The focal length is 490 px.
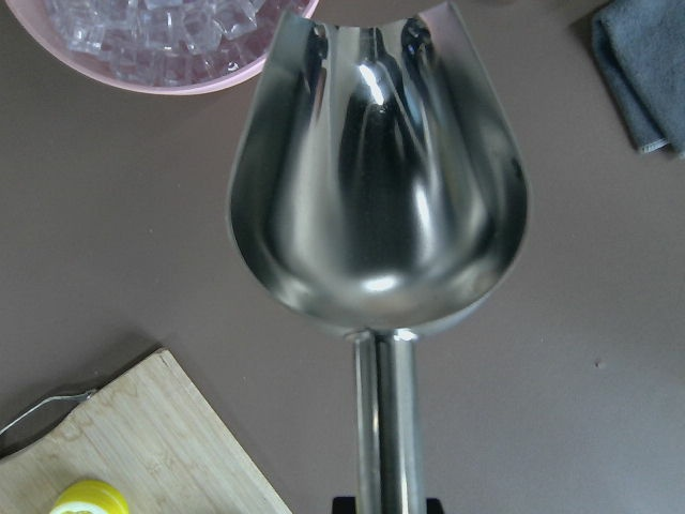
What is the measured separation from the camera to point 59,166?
1.219 feet

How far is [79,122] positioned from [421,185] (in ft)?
1.065

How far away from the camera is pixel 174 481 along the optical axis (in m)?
0.375

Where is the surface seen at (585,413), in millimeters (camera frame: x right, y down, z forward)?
(193, 126, 394)

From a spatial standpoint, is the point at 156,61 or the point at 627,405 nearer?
the point at 156,61

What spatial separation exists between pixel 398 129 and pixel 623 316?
0.326m

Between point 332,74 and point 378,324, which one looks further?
point 332,74

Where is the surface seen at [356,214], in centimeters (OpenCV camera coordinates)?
(0.4, -1.2, 14.3)

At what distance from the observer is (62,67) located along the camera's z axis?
36.7 cm

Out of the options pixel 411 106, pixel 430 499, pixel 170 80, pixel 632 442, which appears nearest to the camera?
pixel 430 499

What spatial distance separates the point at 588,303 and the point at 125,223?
362mm

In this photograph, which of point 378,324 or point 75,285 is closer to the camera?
point 378,324

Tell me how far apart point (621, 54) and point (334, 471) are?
38.2cm

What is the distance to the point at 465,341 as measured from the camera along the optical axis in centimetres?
38.7

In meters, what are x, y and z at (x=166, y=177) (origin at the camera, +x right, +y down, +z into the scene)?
(-0.134, -0.059, 0.373)

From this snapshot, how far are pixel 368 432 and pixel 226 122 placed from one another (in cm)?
30.8

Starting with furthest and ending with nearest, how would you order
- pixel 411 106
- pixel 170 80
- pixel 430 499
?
1. pixel 170 80
2. pixel 411 106
3. pixel 430 499

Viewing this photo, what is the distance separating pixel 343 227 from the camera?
14.2 centimetres

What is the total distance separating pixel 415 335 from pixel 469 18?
32.1 cm

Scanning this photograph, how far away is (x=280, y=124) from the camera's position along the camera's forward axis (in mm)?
150

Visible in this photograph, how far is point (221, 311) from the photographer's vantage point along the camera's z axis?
38.2cm

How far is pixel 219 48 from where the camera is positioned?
330mm

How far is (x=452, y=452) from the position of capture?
0.394m
